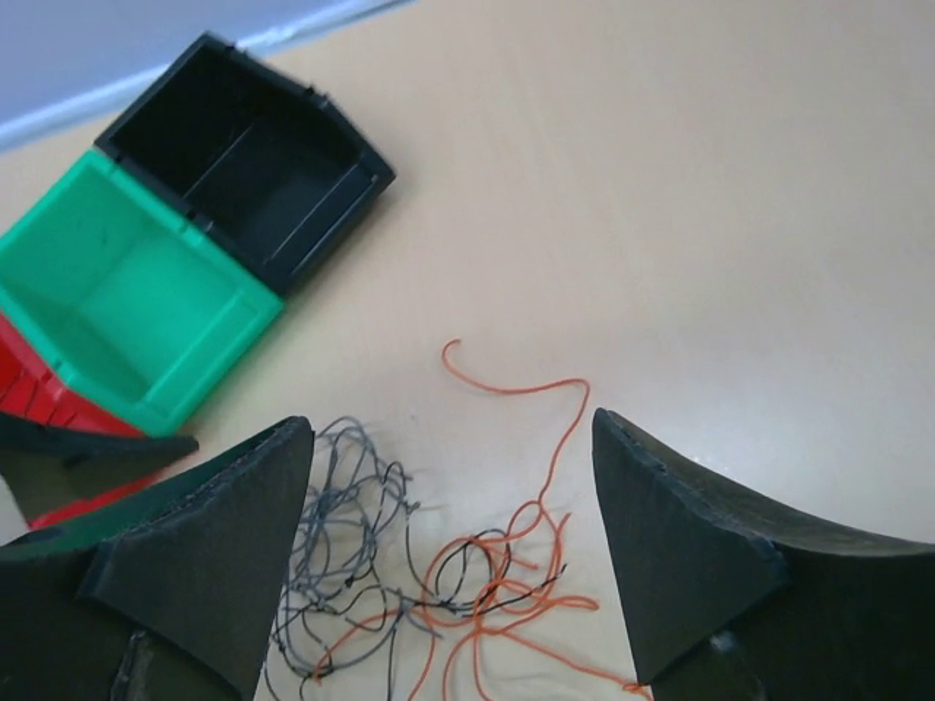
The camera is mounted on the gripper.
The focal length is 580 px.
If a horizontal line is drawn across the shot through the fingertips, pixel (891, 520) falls below it.
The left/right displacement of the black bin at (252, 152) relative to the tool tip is 17.4 cm to the left.
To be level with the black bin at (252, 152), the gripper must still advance 35.5 cm.
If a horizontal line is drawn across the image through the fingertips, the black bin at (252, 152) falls above it.
